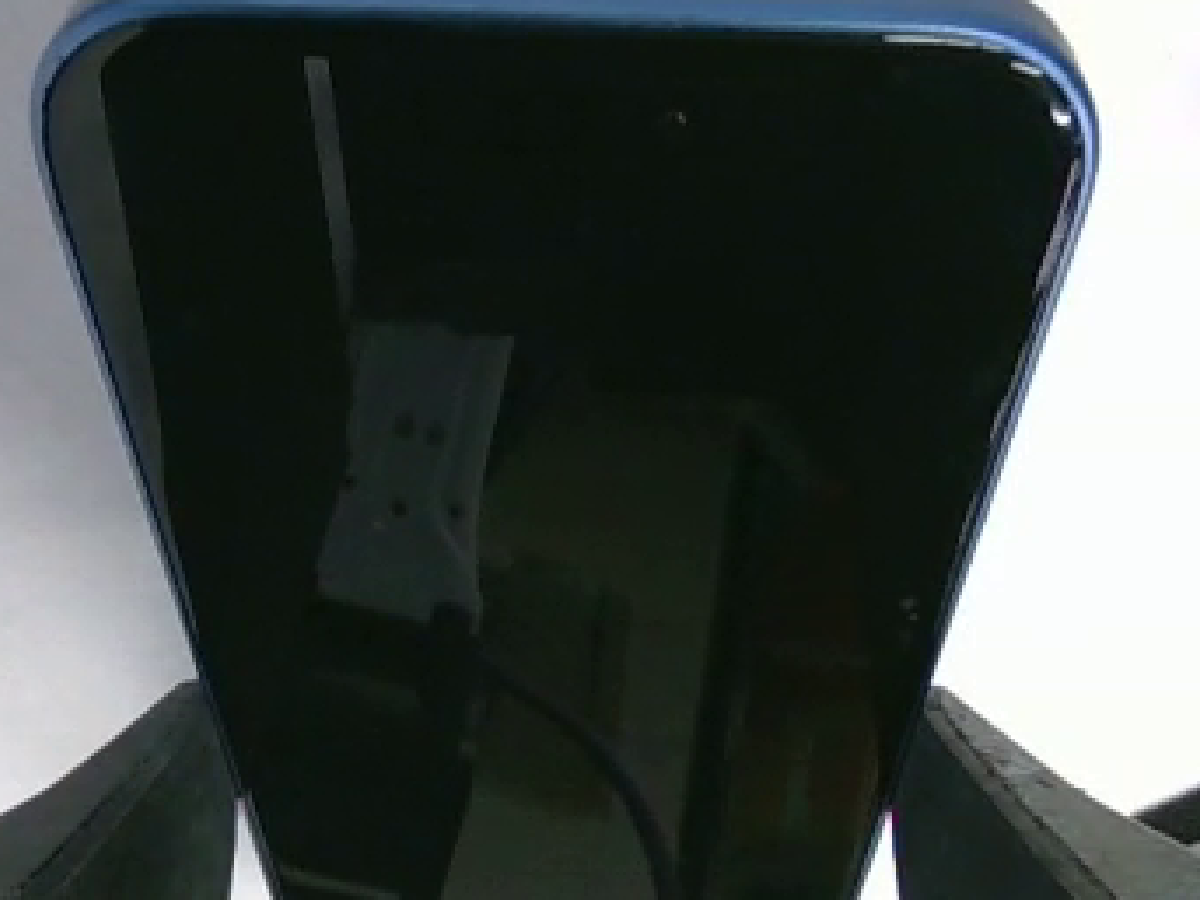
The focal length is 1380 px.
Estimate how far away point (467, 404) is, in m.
0.10
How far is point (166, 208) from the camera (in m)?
0.09
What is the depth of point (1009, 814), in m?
0.10
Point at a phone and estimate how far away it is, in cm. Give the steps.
Location: (568, 397)
Endpoints: (141, 480), (988, 502)
Size in the image = √((988 - 141)² + (502 - 480)²) = 847 px
Actual size ≈ 6.8 cm
Depth = focal length · actual size / size in the image = 1380 · 6.8 / 847 = 11.1 cm
